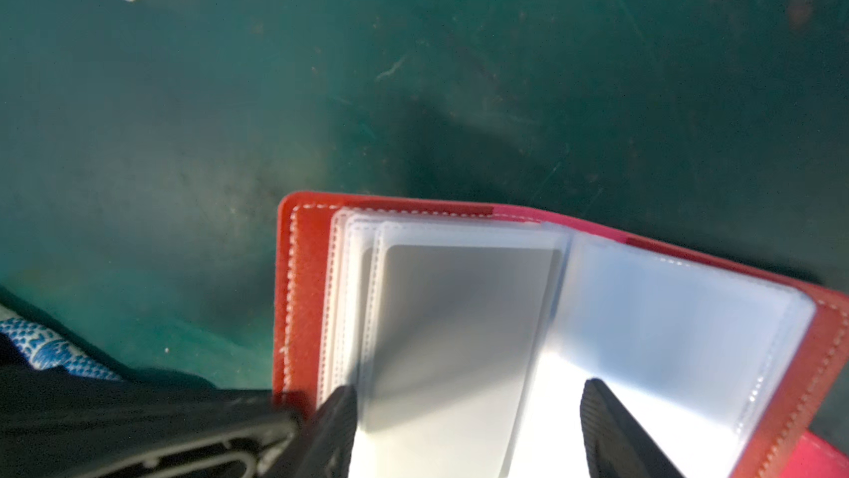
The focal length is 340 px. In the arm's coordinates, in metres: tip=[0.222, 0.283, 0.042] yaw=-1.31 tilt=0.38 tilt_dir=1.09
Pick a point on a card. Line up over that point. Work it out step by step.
Card: pixel (462, 328)
Going straight down, the gripper lands at: (475, 401)
Error right in the picture: about -0.004 m
Error up in the picture: about 0.022 m
Picture right, in the arm's axes = (cos(yaw), sin(yaw)) = (cos(-1.31), sin(-1.31)) = (0.258, -0.966)
Picture up, in the arm's axes = (-sin(yaw), cos(yaw)) = (0.966, 0.258)
Move = error right * picture right + error up * picture up = -0.004 * (0.258, -0.966) + 0.022 * (0.966, 0.258) = (0.020, 0.010) m
New position = tip + move = (0.222, 0.283) + (0.020, 0.010) = (0.242, 0.293) m
Distance to move = sqrt(0.020^2 + 0.010^2) = 0.022 m
Lined up before the move (within 0.02 m)? 0.022 >= 0.02, so no
